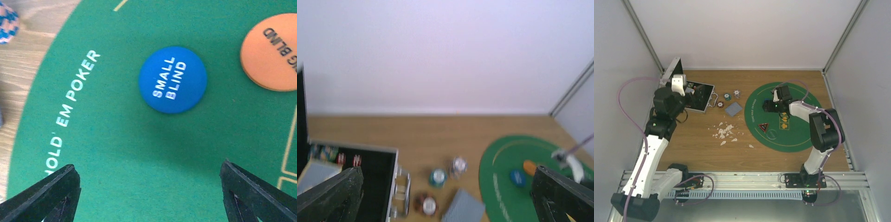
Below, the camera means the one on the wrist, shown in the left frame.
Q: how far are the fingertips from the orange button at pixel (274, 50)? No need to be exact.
0.11m

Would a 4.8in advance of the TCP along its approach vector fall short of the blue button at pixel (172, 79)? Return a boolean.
False

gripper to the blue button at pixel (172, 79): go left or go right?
Right

